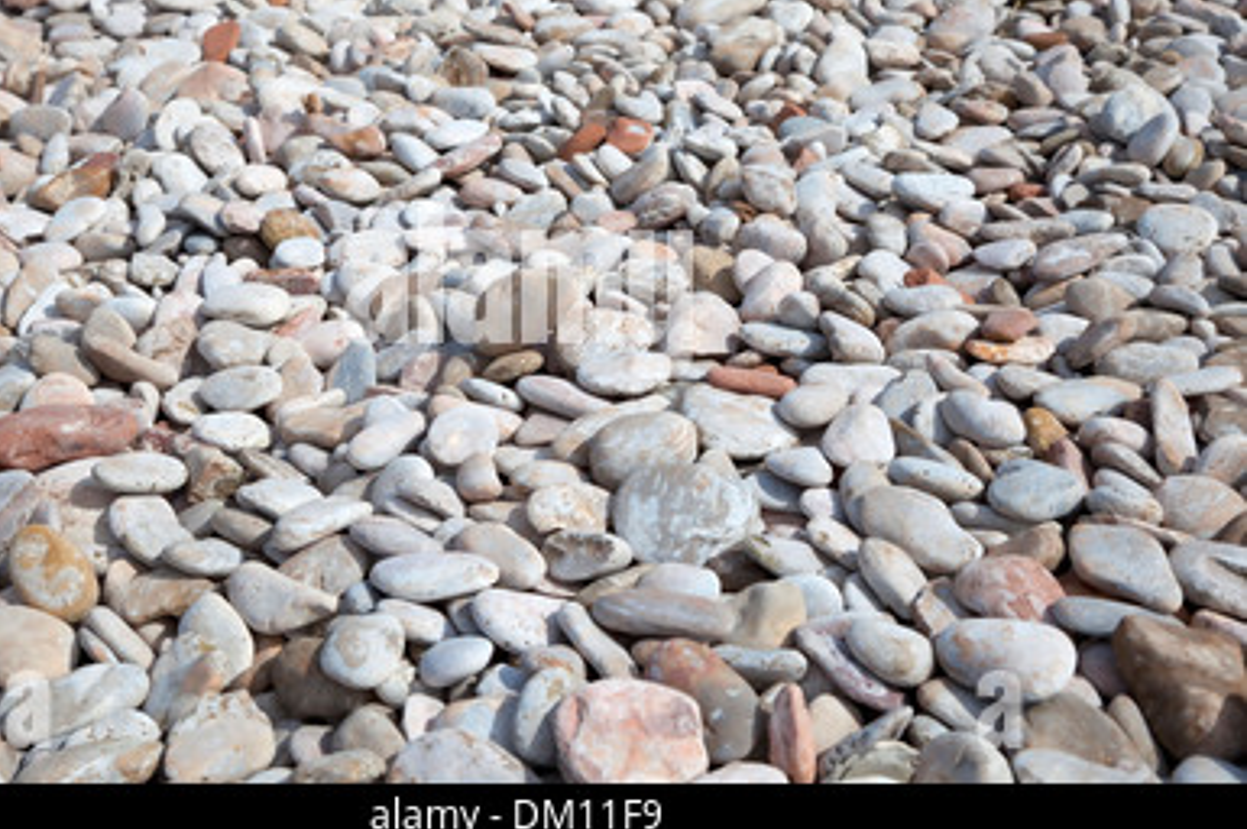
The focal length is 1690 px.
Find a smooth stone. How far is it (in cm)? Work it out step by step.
Location: (629, 733)
Opposite edges: (555, 730), (704, 739)
Span in the image = sqrt((704 - 555)^2 + (739 - 730)^2) = 149 px
True span ≈ 4.7 cm
Distance = focal length * true span / span in the image = 1690 * 4.7 / 149 = 53.3 cm
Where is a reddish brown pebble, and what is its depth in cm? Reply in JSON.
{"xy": [50, 435], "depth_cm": 65.0}
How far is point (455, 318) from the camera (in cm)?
71.5
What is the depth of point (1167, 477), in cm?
61.9
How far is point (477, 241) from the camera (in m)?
0.781
